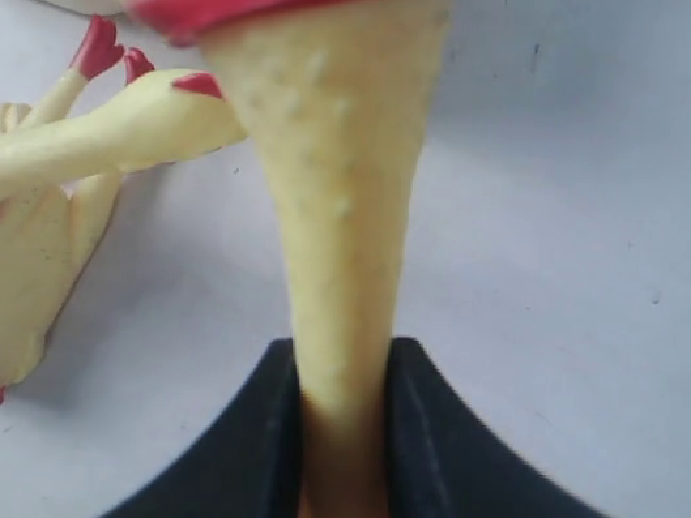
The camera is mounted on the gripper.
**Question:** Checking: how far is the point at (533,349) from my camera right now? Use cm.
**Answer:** 39.5 cm

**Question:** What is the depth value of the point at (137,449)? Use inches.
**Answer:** 15.0 in

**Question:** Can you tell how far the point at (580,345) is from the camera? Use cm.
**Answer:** 39.6 cm

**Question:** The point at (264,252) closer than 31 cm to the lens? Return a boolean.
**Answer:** false

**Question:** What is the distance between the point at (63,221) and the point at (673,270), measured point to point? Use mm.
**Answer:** 364 mm

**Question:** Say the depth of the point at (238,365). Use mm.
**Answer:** 389 mm

